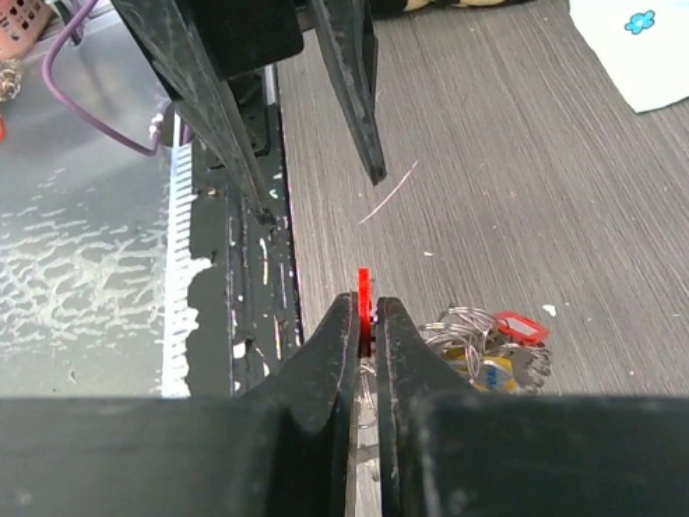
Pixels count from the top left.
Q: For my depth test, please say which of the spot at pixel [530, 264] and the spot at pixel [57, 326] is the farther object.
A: the spot at pixel [57, 326]
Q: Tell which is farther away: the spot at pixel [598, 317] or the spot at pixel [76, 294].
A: the spot at pixel [76, 294]
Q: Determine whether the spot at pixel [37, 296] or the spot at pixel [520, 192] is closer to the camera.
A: the spot at pixel [520, 192]
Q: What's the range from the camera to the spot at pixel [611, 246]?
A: 39.6 cm
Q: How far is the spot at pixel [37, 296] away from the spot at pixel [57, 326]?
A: 5.5 cm
